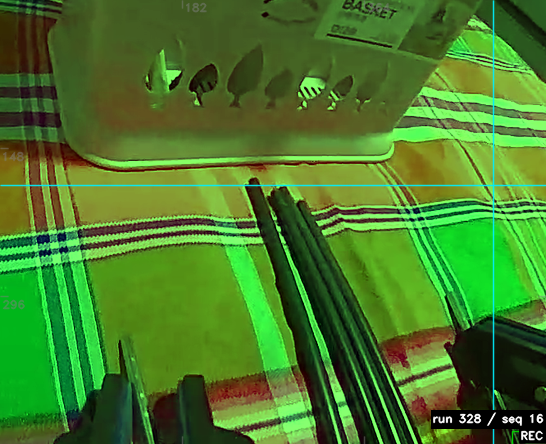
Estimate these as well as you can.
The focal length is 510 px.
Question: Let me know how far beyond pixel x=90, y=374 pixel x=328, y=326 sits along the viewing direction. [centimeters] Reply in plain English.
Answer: Pixel x=328, y=326 is more remote from the camera than pixel x=90, y=374 by 4 cm.

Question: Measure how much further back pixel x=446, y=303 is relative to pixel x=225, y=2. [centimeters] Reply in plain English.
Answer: The difference in camera distance, pixel x=446, y=303 minus pixel x=225, y=2, is 5 cm.

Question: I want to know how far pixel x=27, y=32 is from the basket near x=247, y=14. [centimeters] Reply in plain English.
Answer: In the real scene, pixel x=27, y=32 and the basket near x=247, y=14 are separated by 11 cm, point to point.

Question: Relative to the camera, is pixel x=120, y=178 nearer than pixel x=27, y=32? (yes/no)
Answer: yes

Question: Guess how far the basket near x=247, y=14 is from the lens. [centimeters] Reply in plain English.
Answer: The distance from the camera to the basket near x=247, y=14 comes out to 14 cm.

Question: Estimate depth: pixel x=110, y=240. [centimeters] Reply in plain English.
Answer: Pixel x=110, y=240 sits 14 cm from the camera.

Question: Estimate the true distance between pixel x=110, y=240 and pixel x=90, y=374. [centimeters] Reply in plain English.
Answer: The 3D distance between pixel x=110, y=240 and pixel x=90, y=374 comes to 4 cm.

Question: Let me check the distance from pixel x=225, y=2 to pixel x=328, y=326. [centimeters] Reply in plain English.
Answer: In the real scene, pixel x=225, y=2 and pixel x=328, y=326 are separated by 10 cm, point to point.

